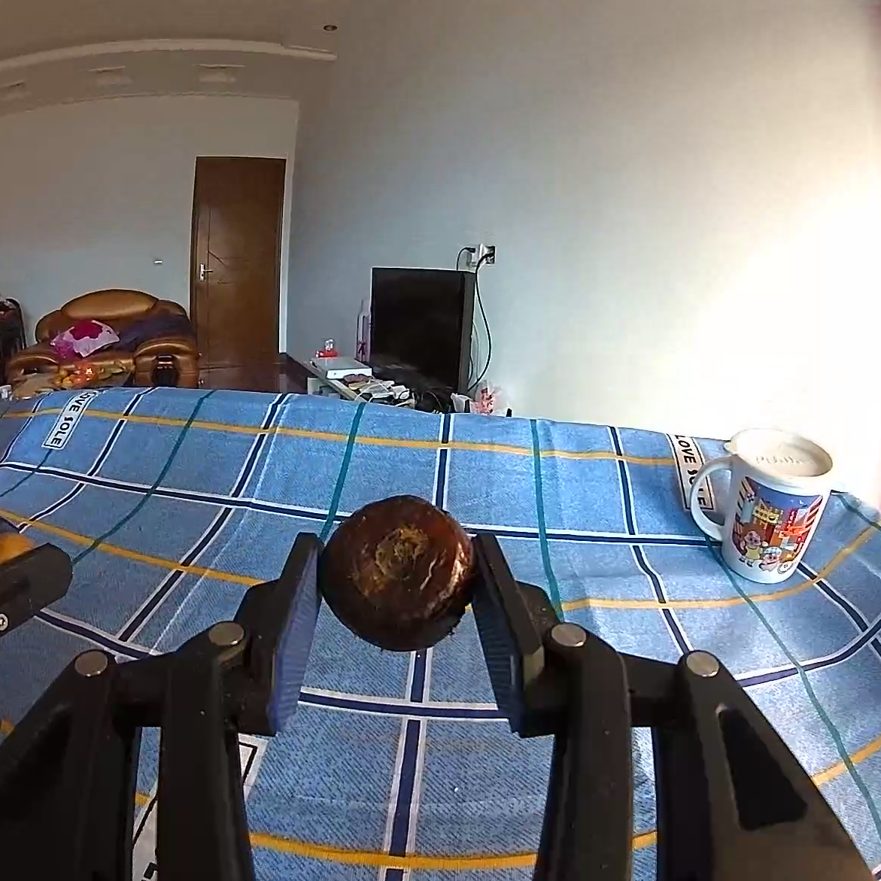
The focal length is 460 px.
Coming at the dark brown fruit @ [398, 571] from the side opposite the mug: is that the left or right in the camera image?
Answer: left
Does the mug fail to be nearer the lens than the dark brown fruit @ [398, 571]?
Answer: yes
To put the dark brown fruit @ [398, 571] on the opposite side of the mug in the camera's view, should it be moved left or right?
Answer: right
